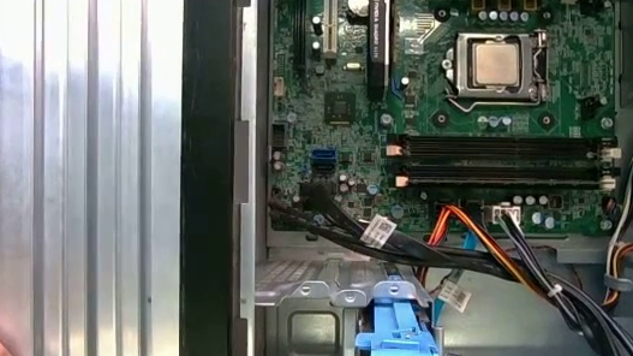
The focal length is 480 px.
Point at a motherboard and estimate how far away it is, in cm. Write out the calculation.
Location: (446, 53)
Endpoints: (273, 67), (615, 71)
Size in the image = sqrt((615 - 273)**2 + (71 - 67)**2) = 342 px
Physical size ~ 24.6 cm
Distance from the camera = focal length * physical size / size in the image = 480 * 24.6 / 342 = 34.5 cm
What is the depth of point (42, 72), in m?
0.35
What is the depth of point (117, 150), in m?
0.35
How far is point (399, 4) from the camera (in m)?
0.34
